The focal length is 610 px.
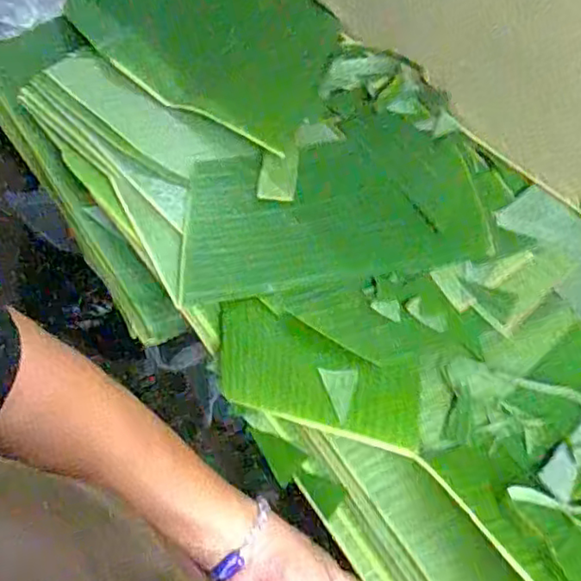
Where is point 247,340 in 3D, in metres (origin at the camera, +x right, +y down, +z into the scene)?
(-0.039, 0.046, 0.550)

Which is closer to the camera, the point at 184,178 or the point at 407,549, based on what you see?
the point at 407,549

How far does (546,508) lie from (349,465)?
0.163m

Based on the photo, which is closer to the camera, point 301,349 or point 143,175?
point 301,349

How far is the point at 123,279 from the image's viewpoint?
1.943ft

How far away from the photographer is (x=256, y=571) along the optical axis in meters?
0.450

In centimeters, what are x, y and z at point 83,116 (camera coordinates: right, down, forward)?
(-21.0, -17.6, 61.7)

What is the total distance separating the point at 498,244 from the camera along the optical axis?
24.31 inches

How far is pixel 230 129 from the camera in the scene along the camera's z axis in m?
0.615

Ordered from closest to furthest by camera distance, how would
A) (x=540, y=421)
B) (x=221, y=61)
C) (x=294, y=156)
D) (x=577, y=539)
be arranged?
(x=577, y=539), (x=540, y=421), (x=294, y=156), (x=221, y=61)

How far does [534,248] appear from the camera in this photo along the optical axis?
0.615 metres

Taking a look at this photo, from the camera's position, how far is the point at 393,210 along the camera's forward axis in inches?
24.11

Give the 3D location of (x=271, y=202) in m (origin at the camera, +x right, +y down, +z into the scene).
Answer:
(-0.018, -0.085, 0.588)

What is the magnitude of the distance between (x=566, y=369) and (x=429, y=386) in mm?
129

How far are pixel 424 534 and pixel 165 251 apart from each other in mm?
335

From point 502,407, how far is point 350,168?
0.903 ft

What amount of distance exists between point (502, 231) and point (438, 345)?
149mm

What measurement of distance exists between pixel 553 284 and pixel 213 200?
0.343 m

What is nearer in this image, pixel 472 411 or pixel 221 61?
pixel 472 411

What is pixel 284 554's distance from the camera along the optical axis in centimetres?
45.2

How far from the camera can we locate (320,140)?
633 millimetres

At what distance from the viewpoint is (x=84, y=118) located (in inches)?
24.36

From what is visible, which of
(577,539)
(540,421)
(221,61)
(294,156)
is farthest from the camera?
(221,61)
